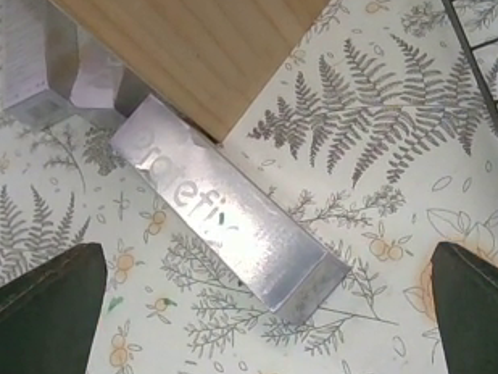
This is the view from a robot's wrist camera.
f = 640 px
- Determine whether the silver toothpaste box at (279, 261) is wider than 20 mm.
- Yep.
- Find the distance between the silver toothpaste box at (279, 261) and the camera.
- 32.9 cm.
